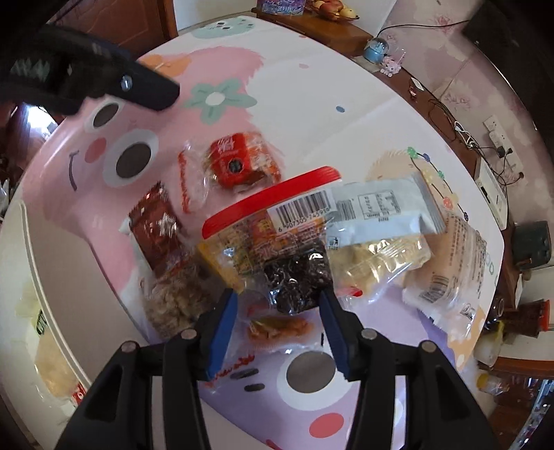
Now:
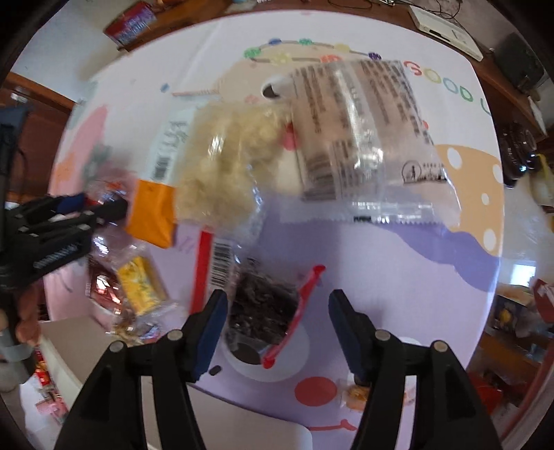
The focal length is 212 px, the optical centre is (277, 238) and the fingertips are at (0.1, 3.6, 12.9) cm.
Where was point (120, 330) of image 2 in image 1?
[179, 298]
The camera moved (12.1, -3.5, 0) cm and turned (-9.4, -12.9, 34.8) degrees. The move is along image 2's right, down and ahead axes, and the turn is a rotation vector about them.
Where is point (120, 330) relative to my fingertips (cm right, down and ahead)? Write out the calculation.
Match in image 1: (179, 298)
Lens distortion: too large to triangulate
Estimated depth ~ 12.8 cm
Right of the camera ~ -13.2 cm
Down from the camera ~ 7.7 cm
Offset = (right, down, depth) - fingertips = (-13.2, 7.7, 12.8) - (0.1, 3.6, 12.9) = (-13.3, 4.1, -0.1) cm
Between the fingers? no
